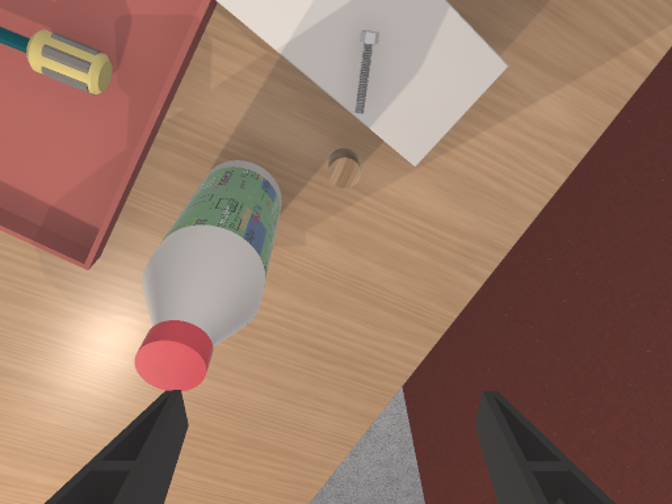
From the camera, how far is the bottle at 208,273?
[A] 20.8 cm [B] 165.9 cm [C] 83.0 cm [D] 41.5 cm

A

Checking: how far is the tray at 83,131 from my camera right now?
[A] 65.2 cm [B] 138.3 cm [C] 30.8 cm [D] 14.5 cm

C

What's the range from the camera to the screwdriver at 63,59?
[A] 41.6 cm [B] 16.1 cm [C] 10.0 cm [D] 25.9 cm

D

